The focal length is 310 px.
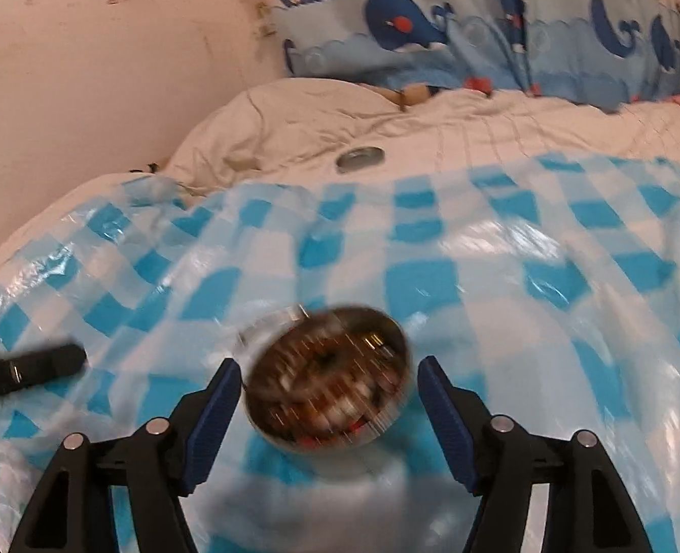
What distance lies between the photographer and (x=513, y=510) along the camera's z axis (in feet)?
0.133

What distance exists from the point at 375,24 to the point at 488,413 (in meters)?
1.034

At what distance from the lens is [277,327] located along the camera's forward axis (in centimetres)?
23.9

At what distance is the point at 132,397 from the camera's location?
0.211m

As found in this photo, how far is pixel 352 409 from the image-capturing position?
0.158m

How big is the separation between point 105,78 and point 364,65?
31.27 inches

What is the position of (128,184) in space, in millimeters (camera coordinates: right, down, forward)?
(-370, -167, 441)

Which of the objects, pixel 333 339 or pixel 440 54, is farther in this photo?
pixel 440 54

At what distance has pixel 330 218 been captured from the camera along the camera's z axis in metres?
0.403

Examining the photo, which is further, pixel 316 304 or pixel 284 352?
pixel 316 304

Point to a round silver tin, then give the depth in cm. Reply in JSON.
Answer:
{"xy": [328, 386], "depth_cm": 17.5}

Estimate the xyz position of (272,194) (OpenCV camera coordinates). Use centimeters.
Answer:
(-8.2, -10.0, 36.8)

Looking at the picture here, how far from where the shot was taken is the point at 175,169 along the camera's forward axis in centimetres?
63.3

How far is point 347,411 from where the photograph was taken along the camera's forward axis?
15.8 cm

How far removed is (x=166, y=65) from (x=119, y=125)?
0.309 m

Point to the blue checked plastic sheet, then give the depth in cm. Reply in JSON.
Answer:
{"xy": [556, 300], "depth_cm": 18.7}

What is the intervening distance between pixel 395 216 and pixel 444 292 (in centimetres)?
17.2

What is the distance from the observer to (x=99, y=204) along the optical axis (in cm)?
37.6

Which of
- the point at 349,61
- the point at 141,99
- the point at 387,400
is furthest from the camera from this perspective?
the point at 349,61

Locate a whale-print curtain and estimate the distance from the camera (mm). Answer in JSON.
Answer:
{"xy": [480, 41], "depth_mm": 643}
